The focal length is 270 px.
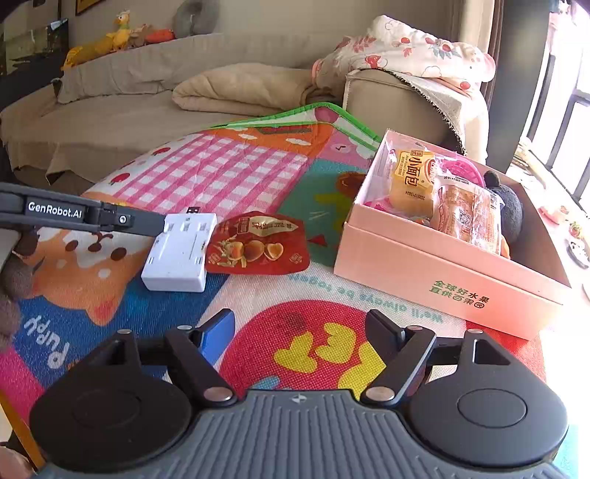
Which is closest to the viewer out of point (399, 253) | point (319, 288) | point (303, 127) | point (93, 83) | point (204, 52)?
point (399, 253)

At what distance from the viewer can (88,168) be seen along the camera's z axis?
0.751 metres

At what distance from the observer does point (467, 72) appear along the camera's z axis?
371 mm

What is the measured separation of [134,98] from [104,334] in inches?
52.29

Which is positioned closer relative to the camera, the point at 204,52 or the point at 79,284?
the point at 79,284

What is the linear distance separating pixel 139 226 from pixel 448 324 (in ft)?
0.781

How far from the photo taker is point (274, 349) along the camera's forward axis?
0.550 feet

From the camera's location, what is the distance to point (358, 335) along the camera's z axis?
0.590ft

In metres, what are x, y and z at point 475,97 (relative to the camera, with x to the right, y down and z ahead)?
(0.347, -0.297, 0.399)

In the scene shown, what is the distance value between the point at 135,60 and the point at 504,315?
1760 mm

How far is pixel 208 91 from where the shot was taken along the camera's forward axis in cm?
67.4

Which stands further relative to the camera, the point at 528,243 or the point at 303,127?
the point at 303,127

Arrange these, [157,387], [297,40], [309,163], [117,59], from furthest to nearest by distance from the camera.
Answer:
[117,59], [297,40], [309,163], [157,387]

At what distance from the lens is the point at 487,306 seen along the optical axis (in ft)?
0.561

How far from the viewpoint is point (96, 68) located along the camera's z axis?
1.112m

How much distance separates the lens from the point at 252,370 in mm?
155

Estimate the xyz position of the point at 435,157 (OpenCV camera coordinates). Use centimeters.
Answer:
(13.6, -9.1, 24.0)

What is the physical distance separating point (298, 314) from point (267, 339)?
1.17 inches

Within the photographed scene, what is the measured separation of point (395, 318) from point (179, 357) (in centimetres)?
16.2

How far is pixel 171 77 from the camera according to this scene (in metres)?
1.060

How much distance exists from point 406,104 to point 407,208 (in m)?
0.261

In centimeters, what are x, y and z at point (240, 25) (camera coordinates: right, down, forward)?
(-28.9, -109.8, 100.3)

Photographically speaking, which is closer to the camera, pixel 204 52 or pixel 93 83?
pixel 204 52
